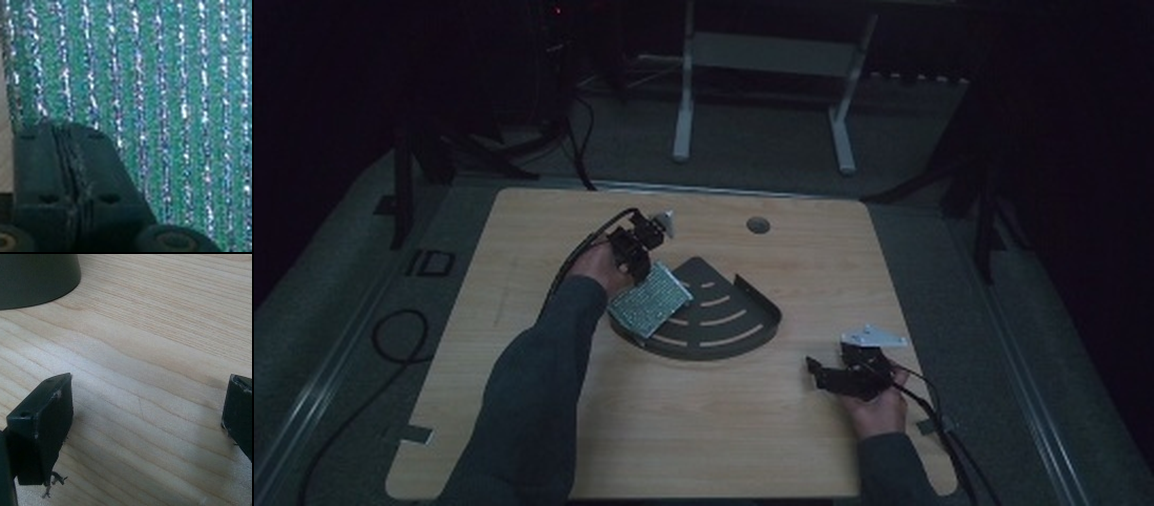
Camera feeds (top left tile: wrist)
camera depth of point x=243, y=173 ... 13.1 cm
depth at point x=180, y=207 ... 13.0 cm
depth to point x=17, y=35 ... 11.9 cm
point x=53, y=48 or point x=23, y=176 in front ... Point x=23, y=176
Euclidean point x=17, y=35–point x=23, y=176 ... 4.5 cm
measured depth of point x=141, y=101 ... 12.5 cm
